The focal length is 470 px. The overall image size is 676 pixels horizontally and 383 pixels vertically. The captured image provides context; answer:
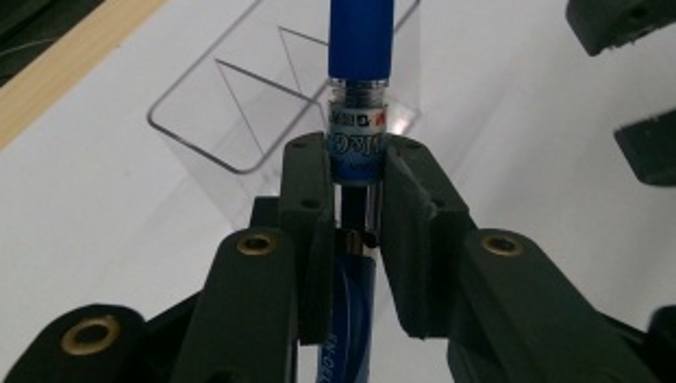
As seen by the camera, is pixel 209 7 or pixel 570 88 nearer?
pixel 570 88

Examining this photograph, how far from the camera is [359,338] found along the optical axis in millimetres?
99

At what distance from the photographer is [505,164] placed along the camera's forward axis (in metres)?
0.27

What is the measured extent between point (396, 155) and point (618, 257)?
19.1 cm

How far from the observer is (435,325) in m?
0.08

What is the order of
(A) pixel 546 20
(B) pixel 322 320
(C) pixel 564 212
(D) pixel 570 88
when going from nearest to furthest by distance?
(B) pixel 322 320 → (C) pixel 564 212 → (D) pixel 570 88 → (A) pixel 546 20

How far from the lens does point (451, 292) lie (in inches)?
3.21

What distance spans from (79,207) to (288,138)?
0.660 ft

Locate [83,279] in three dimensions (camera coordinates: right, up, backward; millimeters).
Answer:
(-152, -52, -277)

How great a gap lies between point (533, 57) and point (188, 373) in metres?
0.31

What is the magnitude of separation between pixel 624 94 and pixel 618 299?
0.12 m

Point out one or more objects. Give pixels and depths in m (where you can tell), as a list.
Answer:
- pen [364,7]: 0.084 m
- clear plastic holder [294,94]

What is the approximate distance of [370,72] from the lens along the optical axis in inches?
3.54

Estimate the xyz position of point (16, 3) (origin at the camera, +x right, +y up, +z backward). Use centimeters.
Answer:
(-117.9, 68.8, -164.0)

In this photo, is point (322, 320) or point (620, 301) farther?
point (620, 301)

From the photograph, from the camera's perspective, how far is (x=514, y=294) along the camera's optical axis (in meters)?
0.06

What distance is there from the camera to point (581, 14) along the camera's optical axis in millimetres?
115

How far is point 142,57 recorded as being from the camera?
0.37m
